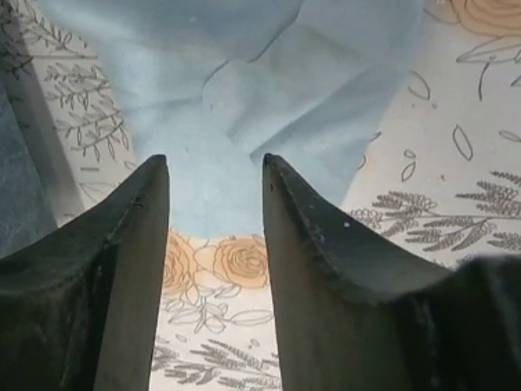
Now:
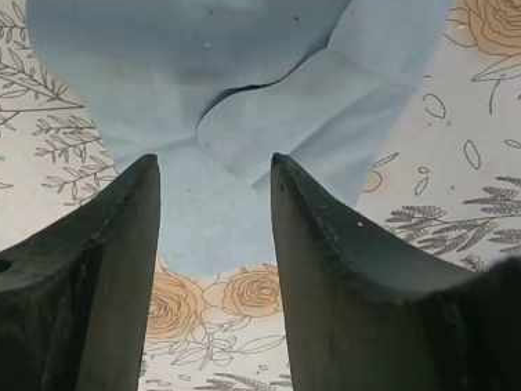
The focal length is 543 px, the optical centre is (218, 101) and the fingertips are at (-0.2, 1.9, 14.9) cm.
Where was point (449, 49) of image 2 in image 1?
[430, 25]
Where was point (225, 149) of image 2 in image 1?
[225, 113]
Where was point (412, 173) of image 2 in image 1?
[397, 156]
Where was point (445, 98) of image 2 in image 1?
[429, 78]
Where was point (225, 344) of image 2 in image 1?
[218, 311]
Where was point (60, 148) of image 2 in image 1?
[66, 94]
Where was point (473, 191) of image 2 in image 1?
[466, 184]
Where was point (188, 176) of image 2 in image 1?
[188, 136]
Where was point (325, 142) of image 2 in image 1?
[317, 120]
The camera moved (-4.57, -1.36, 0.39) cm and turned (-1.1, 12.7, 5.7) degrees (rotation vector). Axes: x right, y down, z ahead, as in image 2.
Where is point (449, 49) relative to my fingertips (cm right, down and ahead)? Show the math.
Match in image 1: (430, 25)
Lens distortion: small
Without the rotation = (430, 25) rotated by (1.1, -12.7, -5.7) degrees = (293, 5)
Shift in x = 293 − 449 = -156 px
Pixels from centre = 293 − 218 = 75 px
Depth = (focal length × move right − pixels from centre × move ahead) / shift = (543 × (-4.57) − 75 × 0.39) / (-156) = (-2481.51 − 29.25) / (-156) = -2510.76 / (-156) = 16.1 cm
Right of the camera = (x − centre x) × depth / focal length = (449 − 218) × 16.1 / 543 = 6.8 cm
Down from the camera = (y − centre y) × depth / focal length = (49 − 101) × 16.1 / 543 = -1.5 cm
From the fingertips = (right, down, depth) − fingertips = (6.8, -1.5, 16.1) − (-0.2, 1.9, 14.9) = (7.0, -3.4, 1.2) cm
Between the fingers? no
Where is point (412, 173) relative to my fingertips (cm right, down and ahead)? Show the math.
Match in image 1: (397, 156)
Lens distortion: small
Without the rotation = (397, 156) rotated by (1.1, -12.7, -5.7) degrees = (275, 132)
Shift in x = 275 − 412 = -137 px
Pixels from centre = 275 − 218 = 57 px
Depth = (focal length × move right − pixels from centre × move ahead) / shift = (543 × (-4.57) − 57 × 0.39) / (-137) = (-2481.51 − 22.23) / (-137) = -2503.74 / (-137) = 18.3 cm
Right of the camera = (x − centre x) × depth / focal length = (412 − 218) × 18.3 / 543 = 6.5 cm
Down from the camera = (y − centre y) × depth / focal length = (173 − 101) × 18.3 / 543 = 2.4 cm
From the fingertips = (right, down, depth) − fingertips = (6.5, 2.4, 18.3) − (-0.2, 1.9, 14.9) = (6.7, 0.5, 3.4) cm
Between the fingers? no
